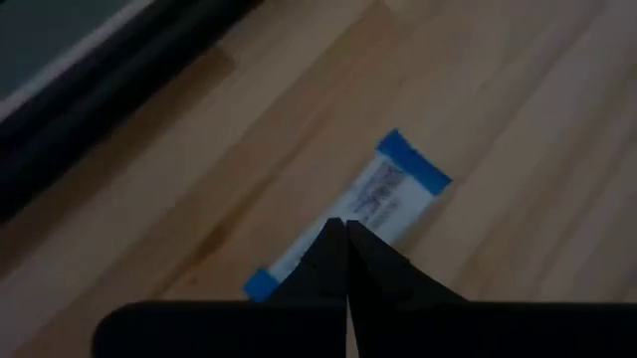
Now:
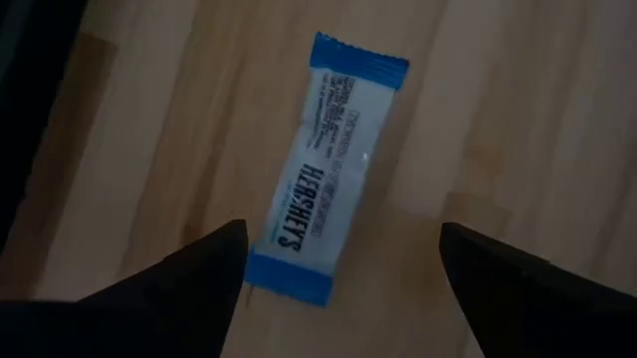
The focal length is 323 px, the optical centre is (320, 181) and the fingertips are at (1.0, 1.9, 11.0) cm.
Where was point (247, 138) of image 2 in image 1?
[300, 179]
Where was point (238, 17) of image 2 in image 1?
[337, 87]
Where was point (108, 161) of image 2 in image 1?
[181, 147]
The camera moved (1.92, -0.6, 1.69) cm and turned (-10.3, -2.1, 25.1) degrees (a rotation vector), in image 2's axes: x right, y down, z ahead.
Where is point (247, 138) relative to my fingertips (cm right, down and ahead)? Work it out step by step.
In image 1: (300, 179)
Lens distortion: small
Corrected for the turn = (300, 179) rotated by (10.3, 2.1, -25.1) degrees = (300, 128)
Parallax in x = 300 − 247 = 53 px
Pixels from centre = 300 − 320 = -20 px
Depth = (focal length × move right − pixels from centre × move ahead) ÷ parallax = (323 × 1.92 − (-20) × 1.69) ÷ 53 = (620.16 − (-33.8)) ÷ 53 = 653.96 ÷ 53 = 12.3 cm
Right of the camera = (x − centre x) × depth ÷ focal length = (247 − 320) × 12.3 ÷ 323 = -2.8 cm
Down from the camera = (y − centre y) × depth ÷ focal length = (138 − 181) × 12.3 ÷ 323 = -1.6 cm
From the fingertips = (right, down, depth) − fingertips = (-2.8, -1.6, 12.3) − (1.0, 1.9, 11.0) = (-3.8, -3.5, 1.3) cm
Would the fingertips close on that exact spot? no
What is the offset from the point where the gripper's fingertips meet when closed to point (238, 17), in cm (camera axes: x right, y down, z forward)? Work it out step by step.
In image 1: (337, 87)
Lens distortion: small
Corrected for the turn = (337, 87) rotated by (10.3, 2.1, -25.1) degrees = (292, 21)
Parallax in x = 292 − 238 = 54 px
Pixels from centre = 292 − 320 = -28 px
Depth = (focal length × move right − pixels from centre × move ahead) ÷ parallax = (323 × 1.92 − (-28) × 1.69) ÷ 54 = (620.16 − (-47.32)) ÷ 54 = 667.48 ÷ 54 = 12.4 cm
Right of the camera = (x − centre x) × depth ÷ focal length = (238 − 320) × 12.4 ÷ 323 = -3.1 cm
Down from the camera = (y − centre y) × depth ÷ focal length = (17 − 181) × 12.4 ÷ 323 = -6.3 cm
From the fingertips = (right, down, depth) − fingertips = (-3.1, -6.3, 12.4) − (1.0, 1.9, 11.0) = (-4.1, -8.2, 1.4) cm
Would the fingertips close on that exact spot? no
